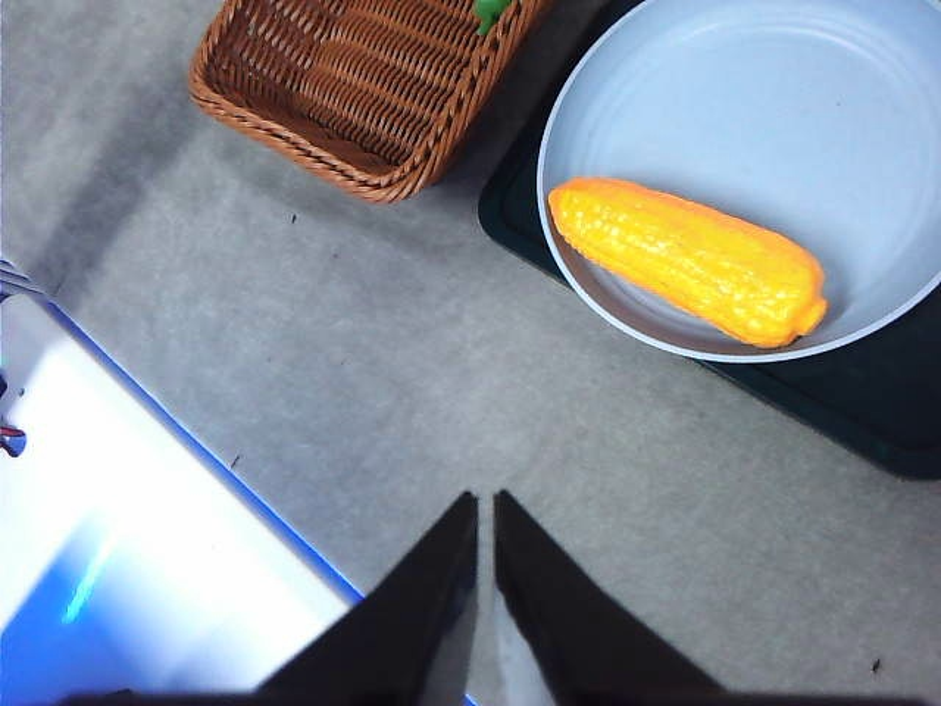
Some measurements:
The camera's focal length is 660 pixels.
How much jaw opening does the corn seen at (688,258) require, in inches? 1.8 in wide.
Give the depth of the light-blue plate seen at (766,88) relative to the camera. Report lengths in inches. Looks like 13.2 in.
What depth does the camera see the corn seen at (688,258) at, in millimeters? Looks like 292 mm.
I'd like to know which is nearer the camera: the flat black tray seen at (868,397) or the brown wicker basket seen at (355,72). That would be the flat black tray.
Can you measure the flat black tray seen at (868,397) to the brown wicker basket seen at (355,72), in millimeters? Somewhere around 349 mm.
